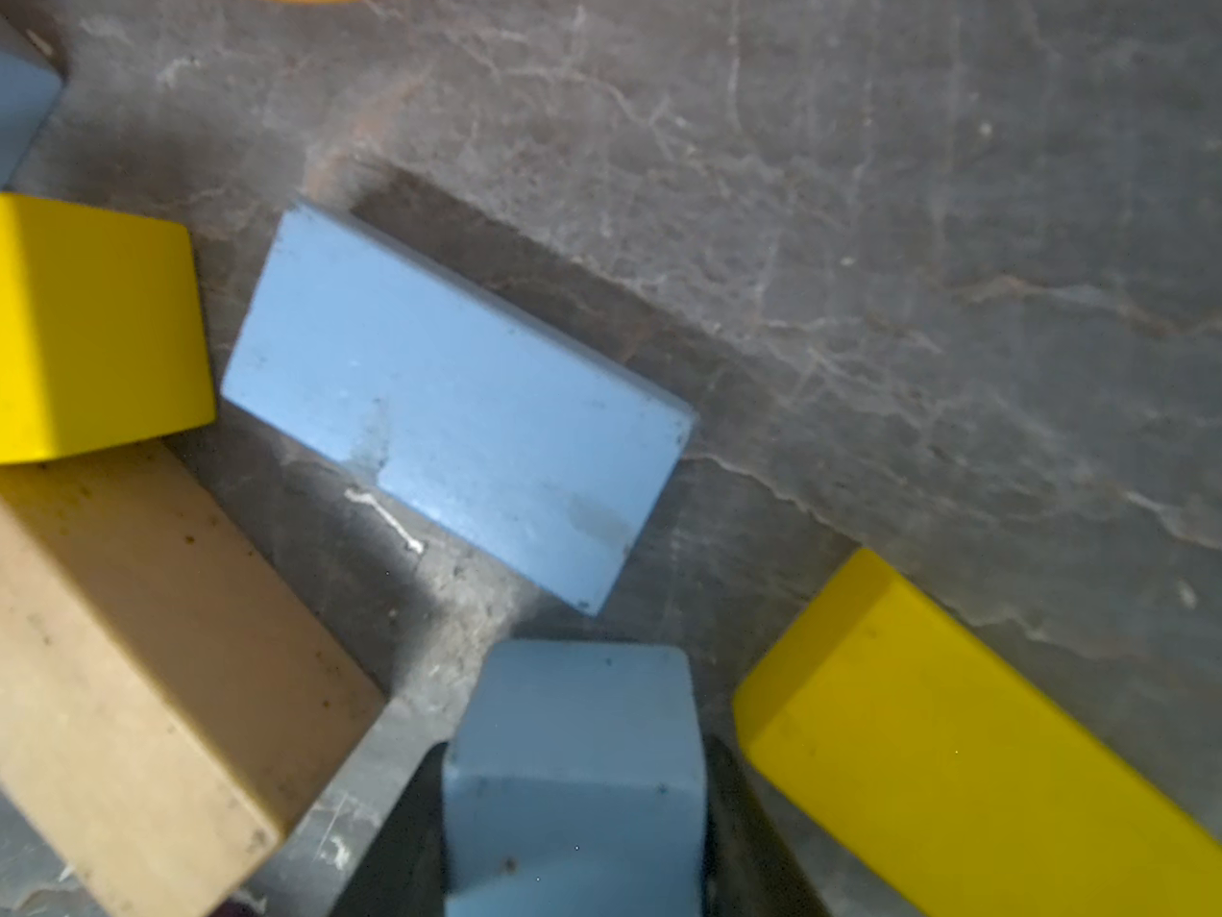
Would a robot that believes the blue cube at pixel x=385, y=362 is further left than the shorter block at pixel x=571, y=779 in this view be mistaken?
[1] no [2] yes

[1]

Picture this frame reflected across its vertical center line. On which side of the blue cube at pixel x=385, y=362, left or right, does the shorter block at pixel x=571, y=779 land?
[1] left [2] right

[1]

